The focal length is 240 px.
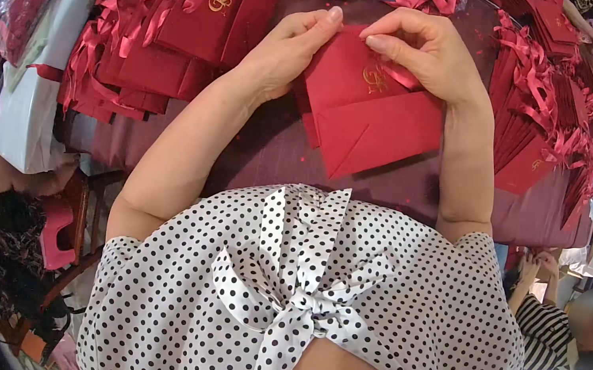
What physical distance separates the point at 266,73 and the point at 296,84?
4.2 cm

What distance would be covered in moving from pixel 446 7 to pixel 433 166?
26.4cm

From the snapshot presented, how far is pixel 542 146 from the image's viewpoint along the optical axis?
0.234m

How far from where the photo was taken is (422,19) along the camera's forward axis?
0.475 ft

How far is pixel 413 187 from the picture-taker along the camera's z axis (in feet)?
1.056

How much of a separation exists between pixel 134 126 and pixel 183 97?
0.334 feet

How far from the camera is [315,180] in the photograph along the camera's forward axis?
30.2 centimetres

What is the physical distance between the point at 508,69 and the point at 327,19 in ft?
1.160

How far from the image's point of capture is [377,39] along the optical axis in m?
0.172

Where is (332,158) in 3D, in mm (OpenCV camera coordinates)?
(35, -25, 229)

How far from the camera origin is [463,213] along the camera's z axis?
10.20 inches

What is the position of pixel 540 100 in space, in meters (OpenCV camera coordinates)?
(0.393, -0.134, 0.225)

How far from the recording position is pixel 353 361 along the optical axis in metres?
0.128

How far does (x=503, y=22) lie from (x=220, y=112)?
0.573m

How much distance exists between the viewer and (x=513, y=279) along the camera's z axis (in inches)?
23.93

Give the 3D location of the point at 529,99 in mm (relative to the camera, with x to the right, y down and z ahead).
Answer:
(398, -145, 254)

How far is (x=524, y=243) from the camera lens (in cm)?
38.2

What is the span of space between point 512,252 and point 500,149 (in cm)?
69.2
